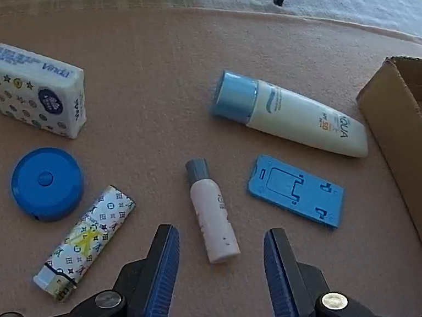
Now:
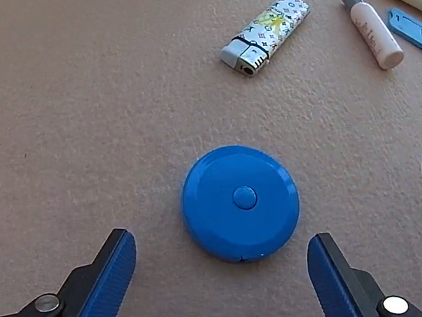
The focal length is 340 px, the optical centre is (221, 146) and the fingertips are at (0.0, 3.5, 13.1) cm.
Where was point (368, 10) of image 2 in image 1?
[208, 192]
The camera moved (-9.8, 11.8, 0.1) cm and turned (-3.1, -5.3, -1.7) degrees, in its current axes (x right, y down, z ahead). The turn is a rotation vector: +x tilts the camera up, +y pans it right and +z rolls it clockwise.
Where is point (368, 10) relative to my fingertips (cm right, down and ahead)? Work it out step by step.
In image 1: (208, 192)
Lens distortion: too large to triangulate
Depth by eye ≈ 21.7 cm
Right of the camera ≈ 10.8 cm
Down from the camera ≈ -9.9 cm
Offset = (right, down, depth) - fingertips = (10.8, -9.9, 21.7) - (0.0, 3.5, 13.1) = (10.8, -13.4, 8.6) cm
Would closing now pinch that exact spot? no
